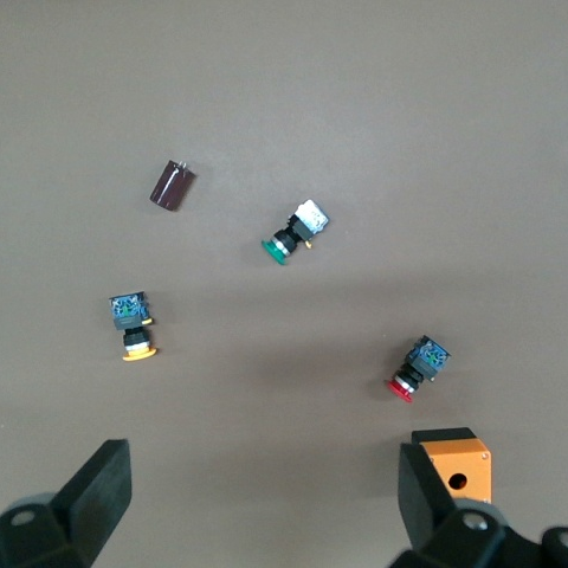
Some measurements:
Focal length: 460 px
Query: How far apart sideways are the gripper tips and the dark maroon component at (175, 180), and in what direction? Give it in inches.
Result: Should be 5 inches to the left.
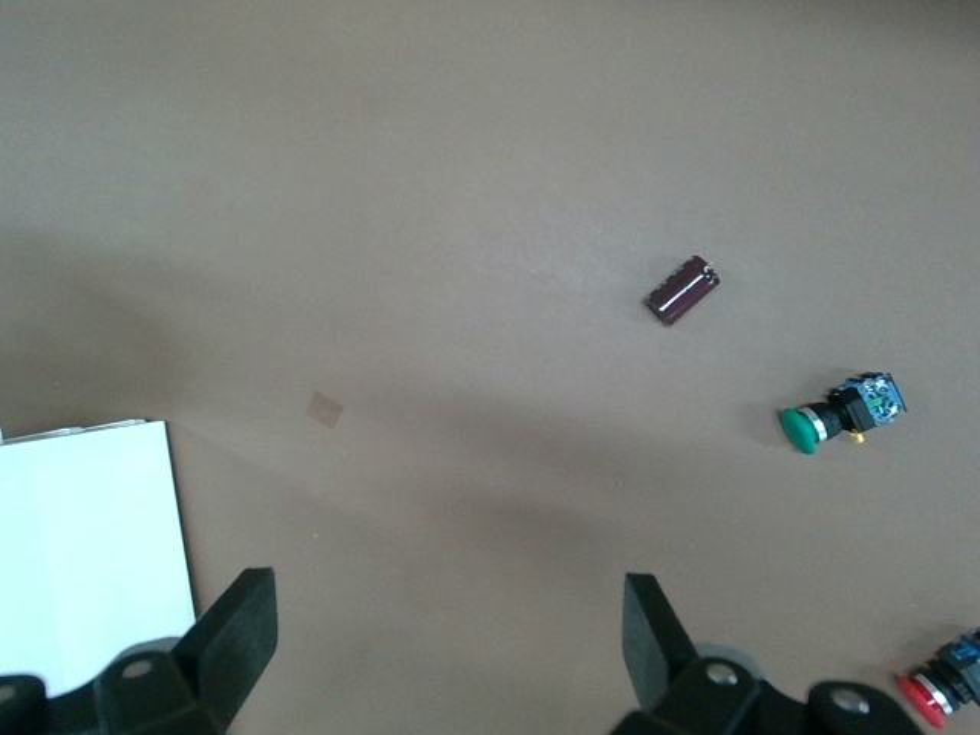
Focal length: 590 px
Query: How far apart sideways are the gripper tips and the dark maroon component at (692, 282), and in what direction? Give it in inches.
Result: Should be 6 inches to the right.
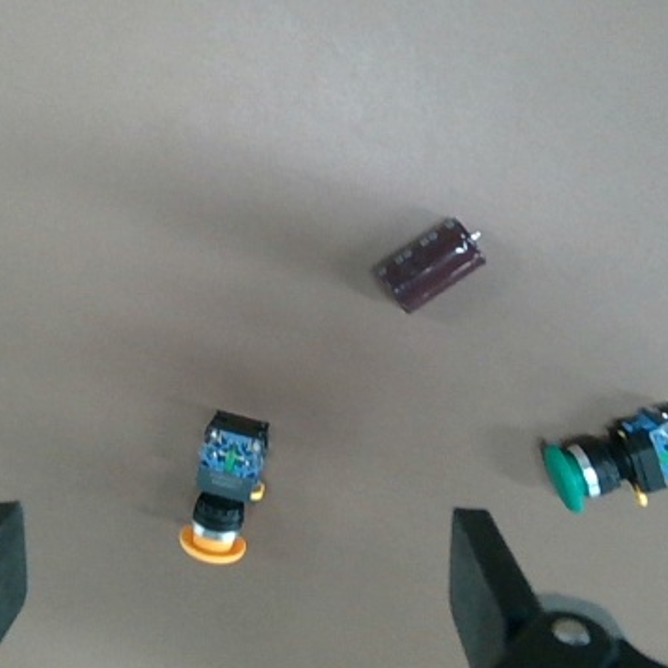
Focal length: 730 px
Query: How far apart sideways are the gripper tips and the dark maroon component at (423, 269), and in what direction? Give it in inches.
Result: Should be 3 inches to the right.
